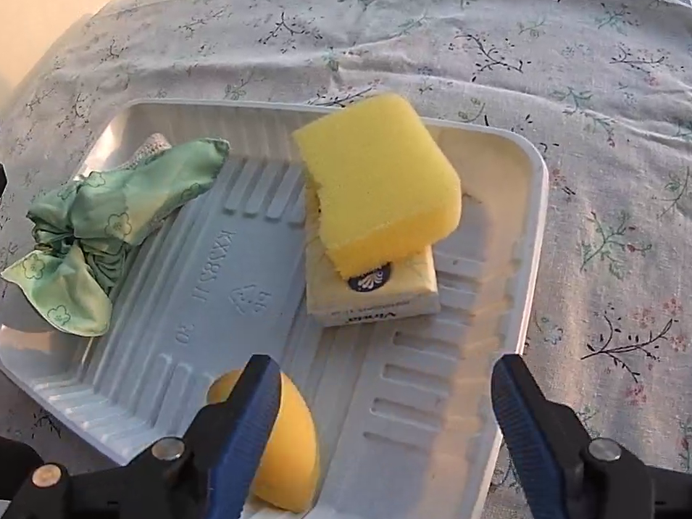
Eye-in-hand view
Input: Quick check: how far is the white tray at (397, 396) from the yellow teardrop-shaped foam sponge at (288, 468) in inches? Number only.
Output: 2.2
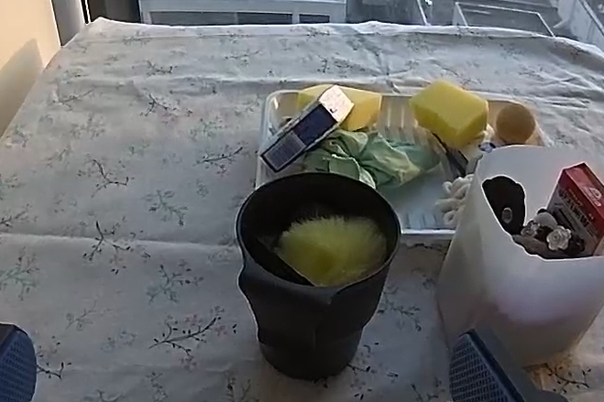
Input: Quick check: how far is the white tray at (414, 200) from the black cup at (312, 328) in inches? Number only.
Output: 9.2
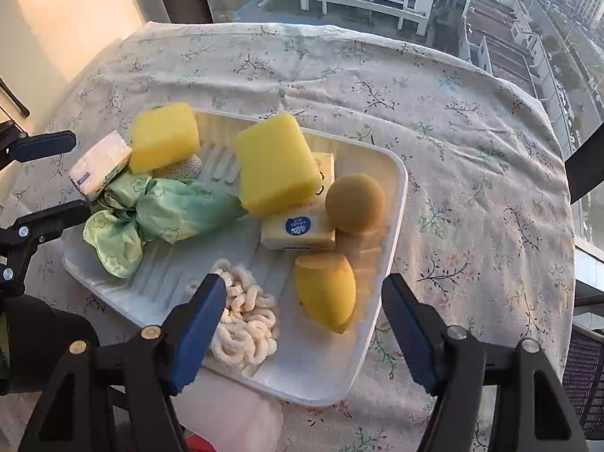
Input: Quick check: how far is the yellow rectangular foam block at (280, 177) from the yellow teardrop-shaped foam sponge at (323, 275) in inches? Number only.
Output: 2.7
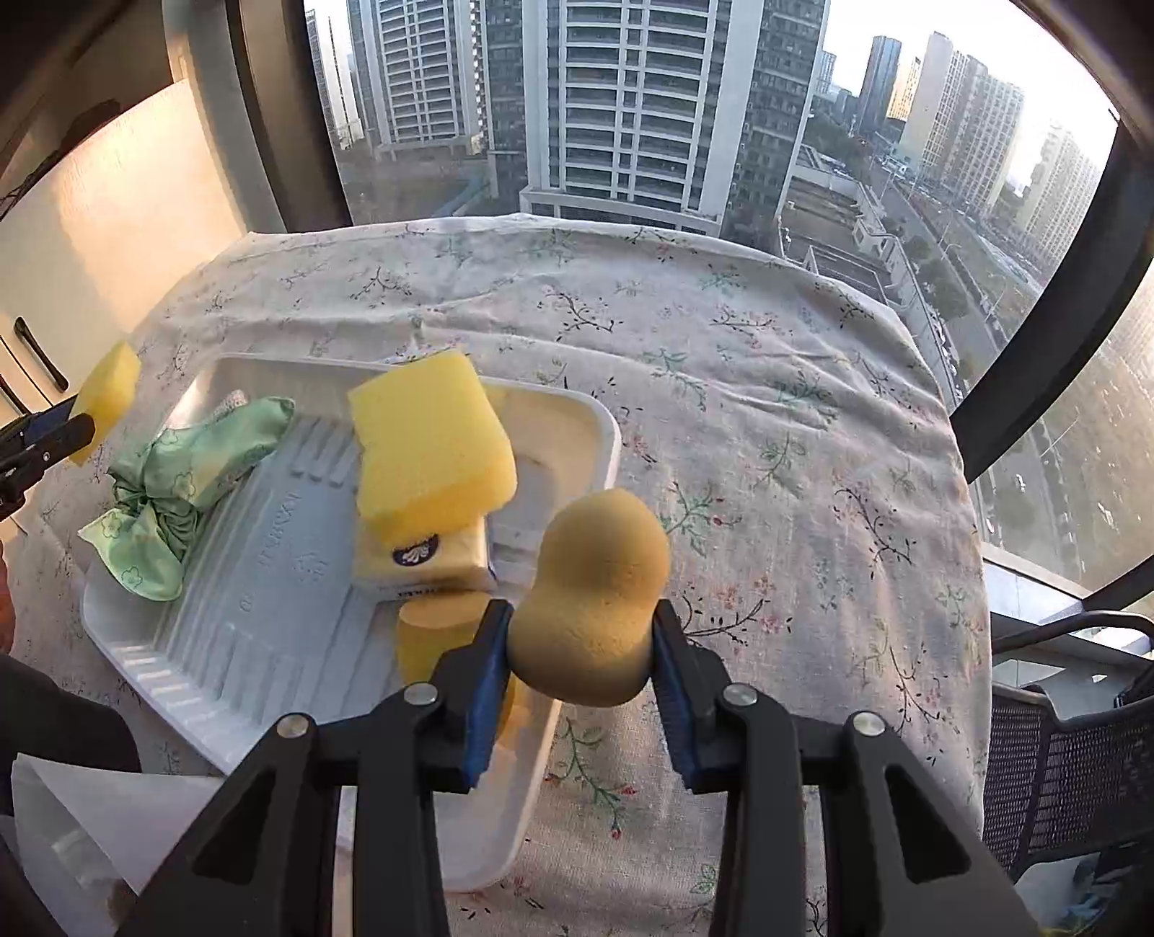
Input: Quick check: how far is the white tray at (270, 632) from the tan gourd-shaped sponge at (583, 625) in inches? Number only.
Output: 6.2
